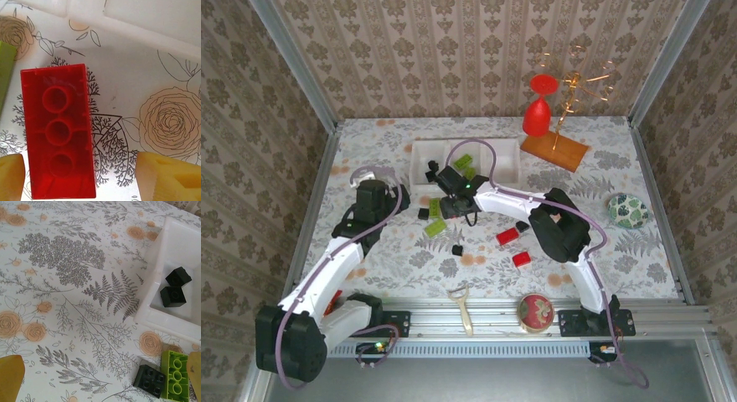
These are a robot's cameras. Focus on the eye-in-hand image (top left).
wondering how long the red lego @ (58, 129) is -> 6.5cm
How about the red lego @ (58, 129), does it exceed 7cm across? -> nope
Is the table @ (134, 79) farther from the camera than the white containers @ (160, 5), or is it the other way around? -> the table
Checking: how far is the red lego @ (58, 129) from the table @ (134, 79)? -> 5.0cm
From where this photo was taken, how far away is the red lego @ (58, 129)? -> 10.4cm
